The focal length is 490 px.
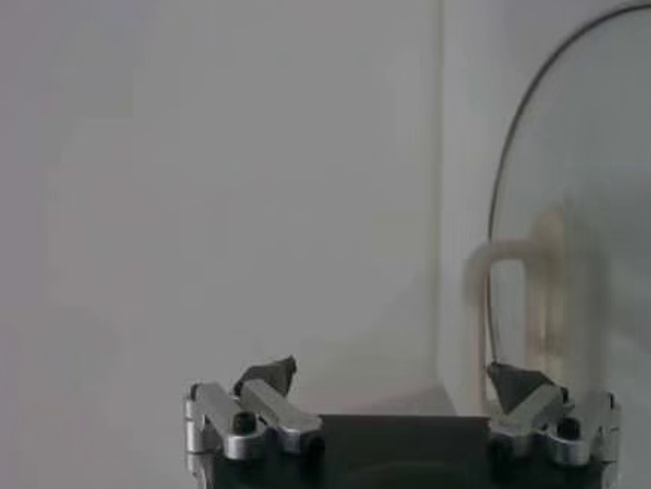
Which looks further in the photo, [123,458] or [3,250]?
[123,458]

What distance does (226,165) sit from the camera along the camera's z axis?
0.498m

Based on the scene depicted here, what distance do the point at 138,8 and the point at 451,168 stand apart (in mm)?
319

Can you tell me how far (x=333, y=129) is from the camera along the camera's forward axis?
49.2 centimetres

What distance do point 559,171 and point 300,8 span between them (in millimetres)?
310

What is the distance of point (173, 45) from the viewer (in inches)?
18.36

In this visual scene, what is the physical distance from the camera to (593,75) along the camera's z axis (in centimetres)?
22.0

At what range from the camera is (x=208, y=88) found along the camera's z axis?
0.478 m

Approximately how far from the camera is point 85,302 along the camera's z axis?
0.528 meters

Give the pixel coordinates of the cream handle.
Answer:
(529, 304)

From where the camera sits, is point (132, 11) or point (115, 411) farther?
point (115, 411)

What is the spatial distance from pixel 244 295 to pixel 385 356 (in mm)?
176

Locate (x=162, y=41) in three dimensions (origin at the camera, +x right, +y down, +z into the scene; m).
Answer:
(-0.148, -0.185, 0.465)

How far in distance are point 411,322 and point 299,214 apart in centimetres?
17.6

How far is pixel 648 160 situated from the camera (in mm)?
186

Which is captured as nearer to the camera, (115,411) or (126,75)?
(126,75)

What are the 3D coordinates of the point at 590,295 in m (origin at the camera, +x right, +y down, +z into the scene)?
(0.132, 0.025, 0.232)

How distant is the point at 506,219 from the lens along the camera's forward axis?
33.1 cm
